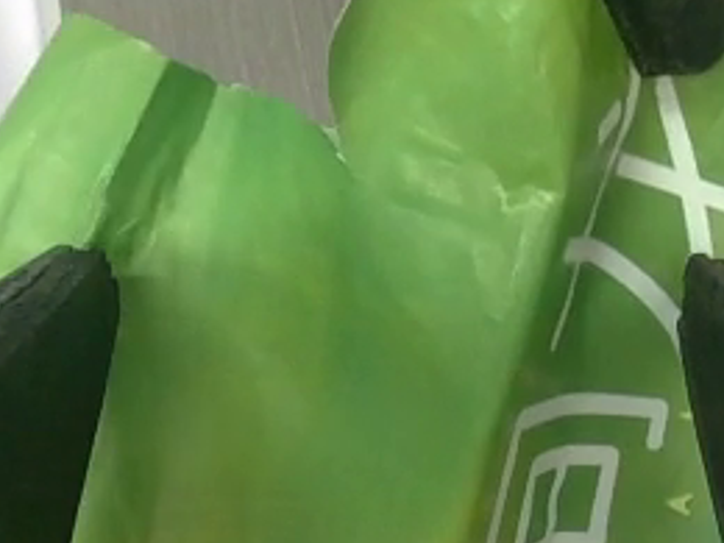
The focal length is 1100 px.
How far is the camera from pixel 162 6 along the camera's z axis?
461 millimetres

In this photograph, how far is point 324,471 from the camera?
146 millimetres

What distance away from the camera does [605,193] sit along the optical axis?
14.8 centimetres

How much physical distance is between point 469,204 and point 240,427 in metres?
0.043

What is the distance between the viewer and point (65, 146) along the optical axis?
0.507 feet

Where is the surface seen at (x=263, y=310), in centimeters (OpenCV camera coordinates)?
(-1.3, 0.5, 14.7)

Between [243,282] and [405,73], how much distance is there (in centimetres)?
3.6

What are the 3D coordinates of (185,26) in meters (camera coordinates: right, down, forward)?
(-0.074, -0.103, 0.453)

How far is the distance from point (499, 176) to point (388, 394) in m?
0.032

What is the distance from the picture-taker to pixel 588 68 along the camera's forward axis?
0.131m

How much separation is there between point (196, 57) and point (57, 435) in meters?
0.341

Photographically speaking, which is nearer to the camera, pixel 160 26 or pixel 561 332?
pixel 561 332

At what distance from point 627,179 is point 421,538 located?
0.055 m

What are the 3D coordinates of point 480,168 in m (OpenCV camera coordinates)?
(0.015, -0.013, 0.133)

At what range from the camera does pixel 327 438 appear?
0.146 metres

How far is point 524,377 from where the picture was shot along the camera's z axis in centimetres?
14.2

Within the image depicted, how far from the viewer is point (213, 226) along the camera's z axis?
0.490ft

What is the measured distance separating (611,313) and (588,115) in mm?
32

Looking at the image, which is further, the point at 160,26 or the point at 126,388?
the point at 160,26

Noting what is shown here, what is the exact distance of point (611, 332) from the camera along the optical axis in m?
0.153
